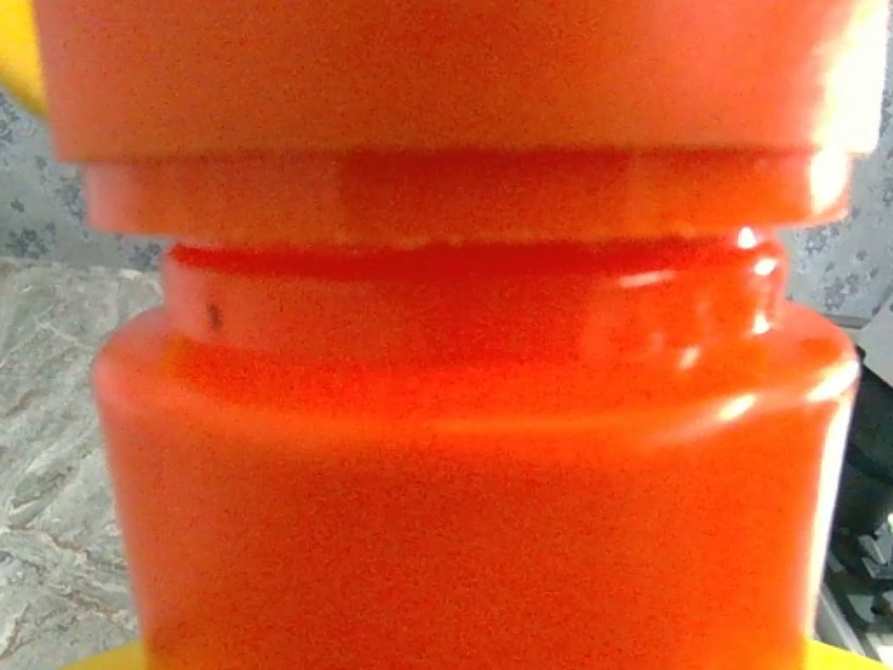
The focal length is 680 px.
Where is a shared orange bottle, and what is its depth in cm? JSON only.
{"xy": [476, 413], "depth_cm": 4.6}
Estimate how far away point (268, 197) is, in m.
0.046
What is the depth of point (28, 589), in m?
0.364
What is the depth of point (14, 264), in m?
0.592
